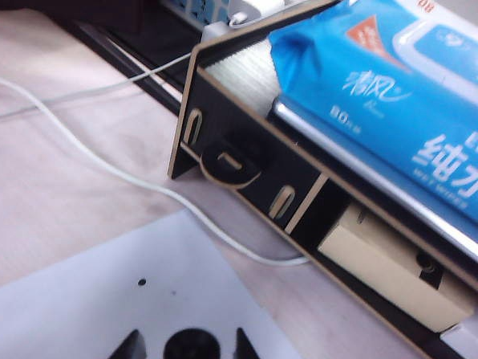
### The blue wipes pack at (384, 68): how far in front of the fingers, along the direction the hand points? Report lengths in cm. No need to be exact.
12 cm in the pointing direction.

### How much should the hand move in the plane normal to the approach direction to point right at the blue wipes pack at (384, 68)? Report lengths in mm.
Go 81 mm to the right and 41 mm up.

